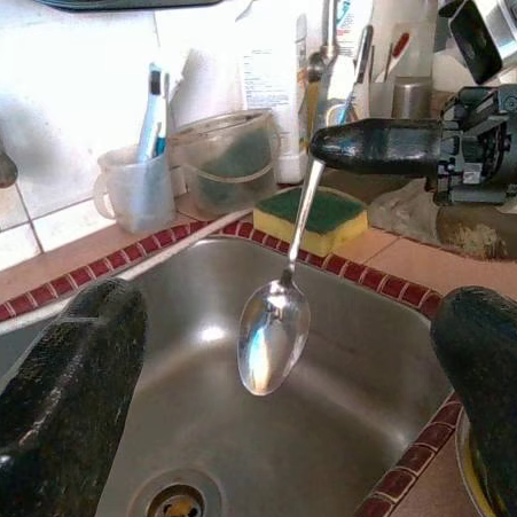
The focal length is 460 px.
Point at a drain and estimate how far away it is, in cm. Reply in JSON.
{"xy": [175, 509], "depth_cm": 40.7}
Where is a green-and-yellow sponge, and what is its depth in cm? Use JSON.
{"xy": [338, 218], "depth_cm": 44.5}
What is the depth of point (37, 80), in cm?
43.1
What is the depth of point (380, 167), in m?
0.249
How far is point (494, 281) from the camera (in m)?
0.374
